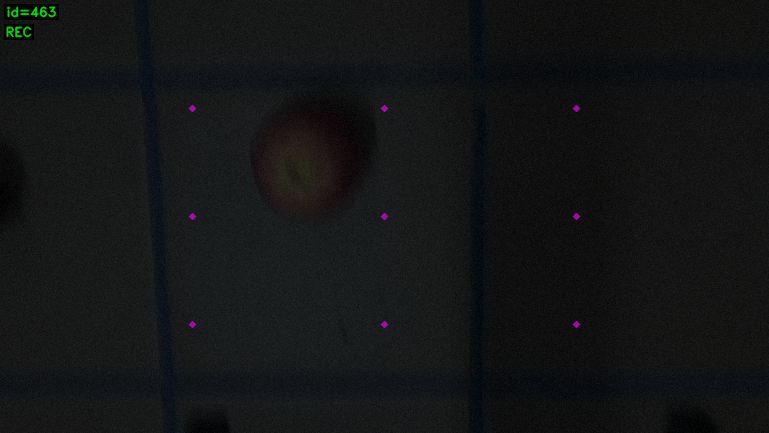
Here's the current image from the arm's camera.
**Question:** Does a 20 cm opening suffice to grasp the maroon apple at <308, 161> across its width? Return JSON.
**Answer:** {"estimate": true}

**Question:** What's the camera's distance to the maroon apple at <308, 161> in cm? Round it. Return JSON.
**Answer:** {"estimate_cm": 46}

